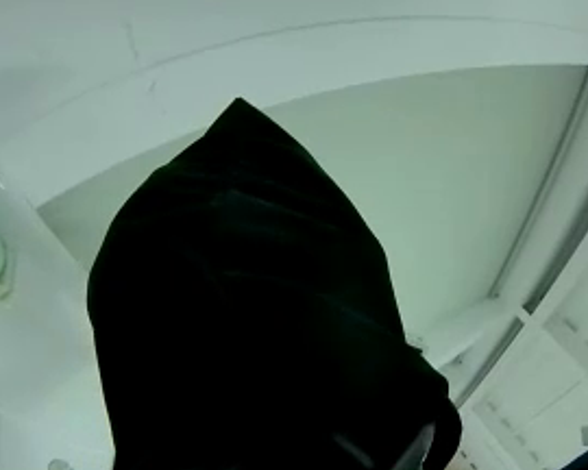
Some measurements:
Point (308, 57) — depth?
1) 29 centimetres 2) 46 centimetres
2

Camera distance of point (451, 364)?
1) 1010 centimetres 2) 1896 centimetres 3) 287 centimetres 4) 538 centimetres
3

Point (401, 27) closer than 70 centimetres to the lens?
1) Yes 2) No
1

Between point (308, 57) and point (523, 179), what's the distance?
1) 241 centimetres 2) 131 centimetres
2

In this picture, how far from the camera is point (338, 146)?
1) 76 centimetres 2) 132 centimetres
1

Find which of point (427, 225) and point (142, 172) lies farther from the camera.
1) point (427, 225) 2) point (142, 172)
1

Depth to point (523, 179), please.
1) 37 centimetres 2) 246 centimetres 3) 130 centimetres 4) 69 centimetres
3

